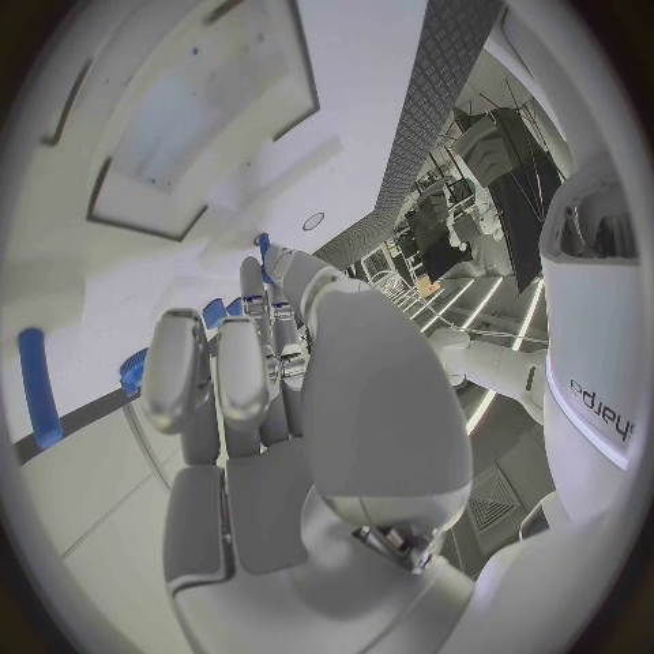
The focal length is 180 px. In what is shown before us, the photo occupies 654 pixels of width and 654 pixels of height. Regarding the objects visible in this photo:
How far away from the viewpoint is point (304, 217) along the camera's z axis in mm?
139

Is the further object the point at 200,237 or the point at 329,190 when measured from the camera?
the point at 329,190

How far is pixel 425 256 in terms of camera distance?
2693 millimetres

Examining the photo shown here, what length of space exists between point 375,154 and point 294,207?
0.228ft

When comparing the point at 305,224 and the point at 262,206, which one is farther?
the point at 305,224

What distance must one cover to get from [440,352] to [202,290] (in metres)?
0.49

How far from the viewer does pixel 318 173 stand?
3.86 inches

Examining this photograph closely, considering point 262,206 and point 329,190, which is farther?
point 329,190

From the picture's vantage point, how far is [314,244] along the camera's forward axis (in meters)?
0.21

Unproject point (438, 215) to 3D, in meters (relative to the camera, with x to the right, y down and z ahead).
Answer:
(1.416, -1.072, 1.793)

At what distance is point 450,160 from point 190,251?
3.23 metres

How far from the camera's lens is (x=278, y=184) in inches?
3.46

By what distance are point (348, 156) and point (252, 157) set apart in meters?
0.07

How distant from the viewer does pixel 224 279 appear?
145mm

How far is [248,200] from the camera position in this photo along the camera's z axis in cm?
8.5

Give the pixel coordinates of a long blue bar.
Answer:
(36, 386)

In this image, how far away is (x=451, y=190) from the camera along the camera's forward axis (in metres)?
1.91

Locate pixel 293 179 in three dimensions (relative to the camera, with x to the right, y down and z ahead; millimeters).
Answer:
(-16, -67, 90)
